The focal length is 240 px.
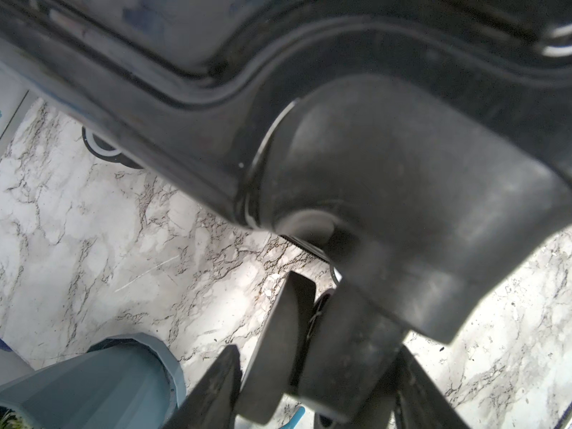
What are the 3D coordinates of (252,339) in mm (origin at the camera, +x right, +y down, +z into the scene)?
(-36, 132, 274)

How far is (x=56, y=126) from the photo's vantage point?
331mm

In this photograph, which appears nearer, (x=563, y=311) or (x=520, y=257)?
(x=520, y=257)

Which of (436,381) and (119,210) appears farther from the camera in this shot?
(119,210)

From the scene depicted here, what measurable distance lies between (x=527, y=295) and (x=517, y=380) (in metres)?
0.083

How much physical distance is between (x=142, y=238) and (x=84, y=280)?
9.0 centimetres

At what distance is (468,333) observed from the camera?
23.4 centimetres

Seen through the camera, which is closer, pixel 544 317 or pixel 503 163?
pixel 503 163

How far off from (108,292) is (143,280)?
0.161 feet

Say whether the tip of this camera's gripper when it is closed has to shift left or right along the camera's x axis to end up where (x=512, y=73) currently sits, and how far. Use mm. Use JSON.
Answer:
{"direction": "right", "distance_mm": 33}

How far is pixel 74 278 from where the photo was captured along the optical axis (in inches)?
12.55

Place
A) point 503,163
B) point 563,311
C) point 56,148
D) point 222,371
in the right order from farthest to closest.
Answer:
point 56,148
point 563,311
point 222,371
point 503,163

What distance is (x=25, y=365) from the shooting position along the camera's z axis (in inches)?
12.88

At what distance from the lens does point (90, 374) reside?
0.706ft

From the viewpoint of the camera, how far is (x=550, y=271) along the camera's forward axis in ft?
0.735

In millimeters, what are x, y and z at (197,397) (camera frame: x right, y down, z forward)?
(-24, 48, 68)

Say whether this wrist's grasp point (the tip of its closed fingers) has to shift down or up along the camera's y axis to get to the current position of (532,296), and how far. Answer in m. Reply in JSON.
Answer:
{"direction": "down", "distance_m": 0.028}

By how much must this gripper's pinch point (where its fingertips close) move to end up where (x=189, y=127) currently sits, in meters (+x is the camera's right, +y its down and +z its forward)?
(-0.032, -0.072, -0.033)

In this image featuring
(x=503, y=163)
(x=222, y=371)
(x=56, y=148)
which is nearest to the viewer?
(x=503, y=163)

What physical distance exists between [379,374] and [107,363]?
10.56 inches

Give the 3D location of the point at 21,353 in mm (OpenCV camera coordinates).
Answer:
(-329, 163, 328)

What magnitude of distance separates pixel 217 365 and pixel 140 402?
0.721ft

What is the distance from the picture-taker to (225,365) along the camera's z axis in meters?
0.081

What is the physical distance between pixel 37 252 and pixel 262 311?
297 millimetres

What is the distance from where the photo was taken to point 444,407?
0.061 meters

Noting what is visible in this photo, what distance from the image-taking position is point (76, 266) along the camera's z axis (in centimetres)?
31.9

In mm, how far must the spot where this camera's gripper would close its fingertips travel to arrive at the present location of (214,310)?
216
